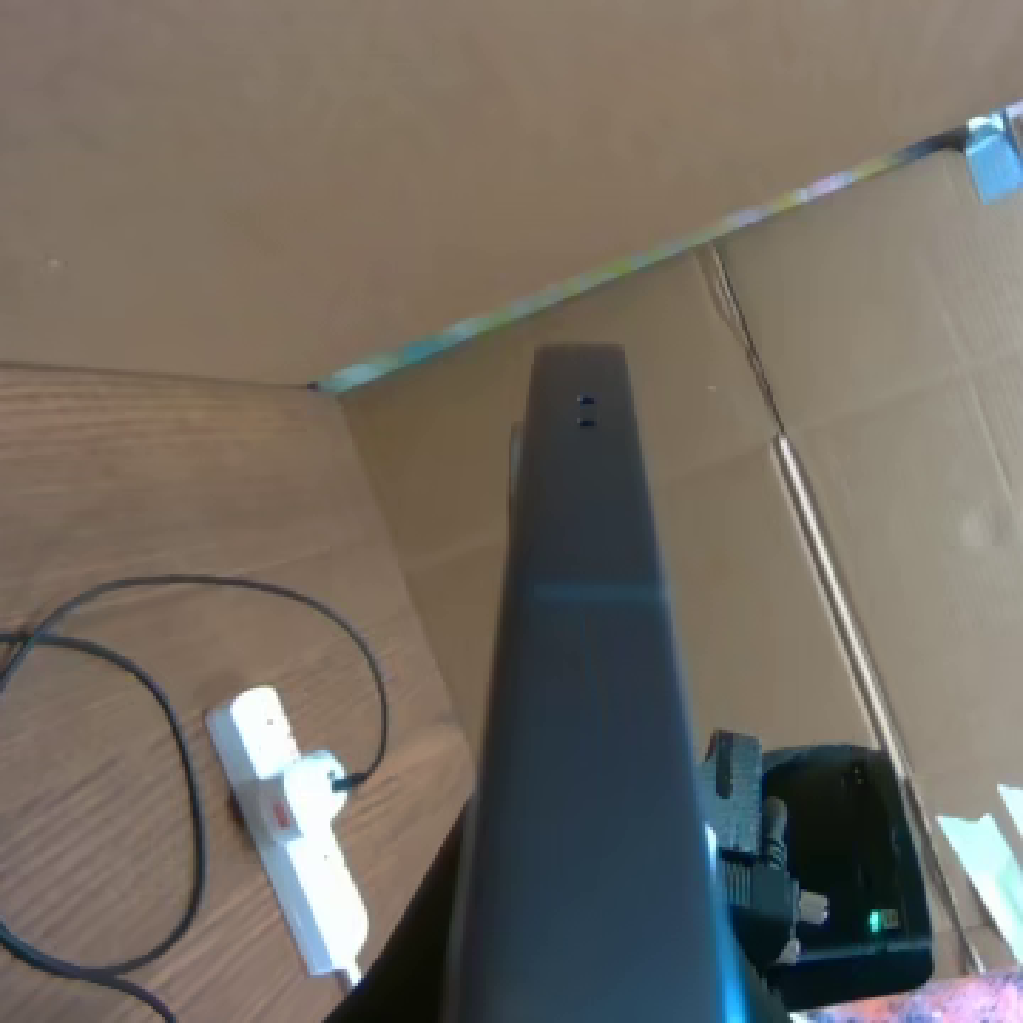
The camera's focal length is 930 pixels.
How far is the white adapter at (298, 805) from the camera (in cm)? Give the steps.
Real size ≈ 20.7 cm
Opposite edges: (250, 692), (360, 951)
Size in pixels = √((360 − 250)² + (951 − 692)²) = 281 px
Depth = focal length × real size / size in pixels = 930 × 20.7 / 281 = 68.5 cm
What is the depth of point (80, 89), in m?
0.359
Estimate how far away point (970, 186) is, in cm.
88.9
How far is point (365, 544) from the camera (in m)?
0.978
